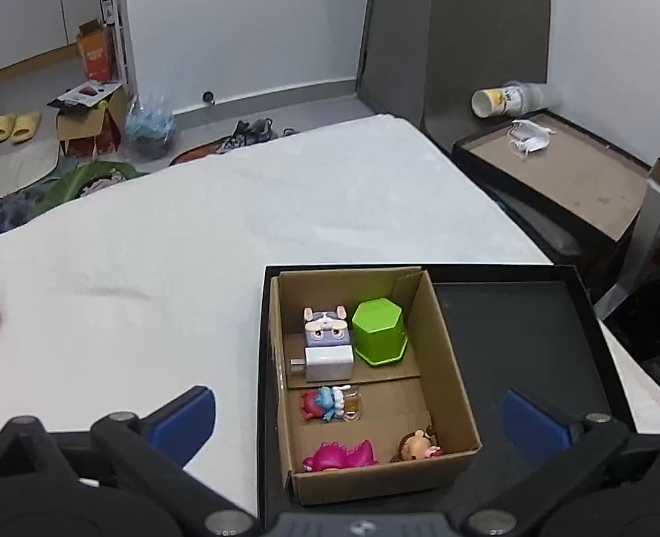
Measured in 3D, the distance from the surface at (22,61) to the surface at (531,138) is 2555mm.
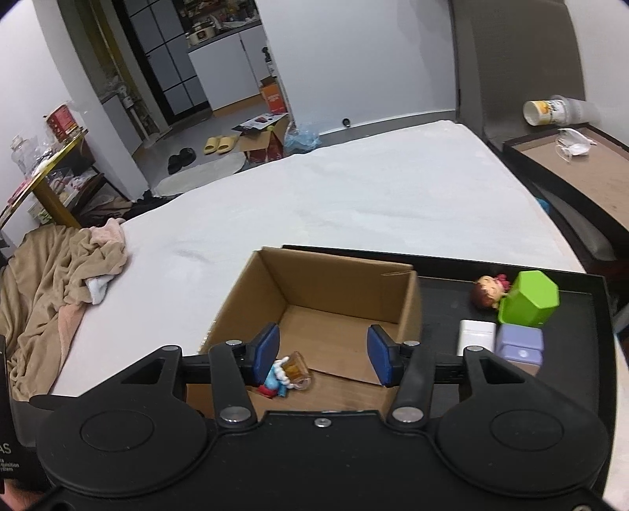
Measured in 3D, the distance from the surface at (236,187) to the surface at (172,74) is 2852mm.
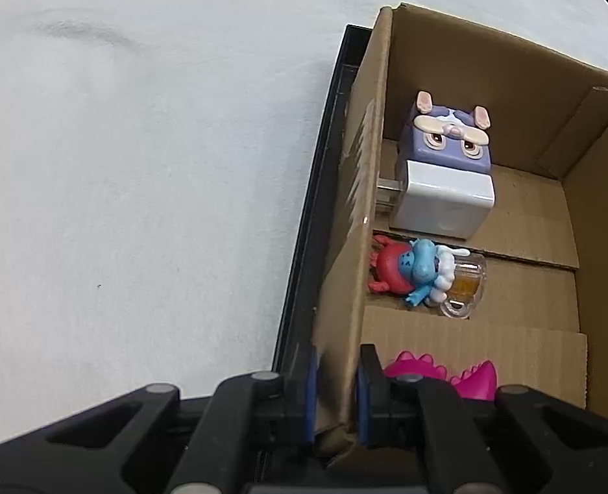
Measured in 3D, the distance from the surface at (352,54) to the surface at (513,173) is 132mm.
